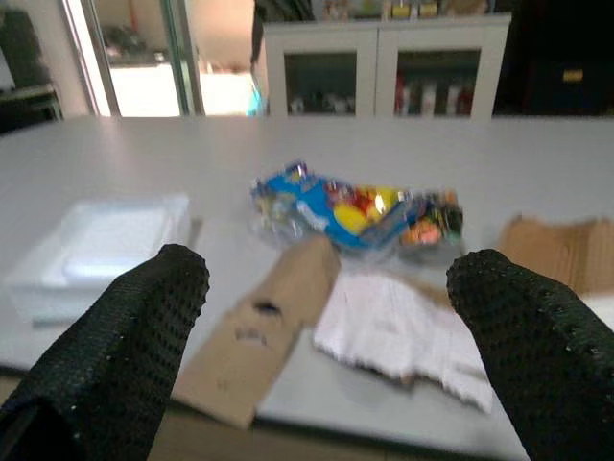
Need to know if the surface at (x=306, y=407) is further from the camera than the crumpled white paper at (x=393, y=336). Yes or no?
no
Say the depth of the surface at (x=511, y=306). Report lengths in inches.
About 3.1 inches.
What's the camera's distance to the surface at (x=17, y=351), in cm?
Close to 21.3 centimetres.
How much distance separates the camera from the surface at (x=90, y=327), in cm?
I'd say 6.2 centimetres.
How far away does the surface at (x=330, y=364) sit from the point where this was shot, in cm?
Depth: 19.8 centimetres.
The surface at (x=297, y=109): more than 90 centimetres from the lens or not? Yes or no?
yes
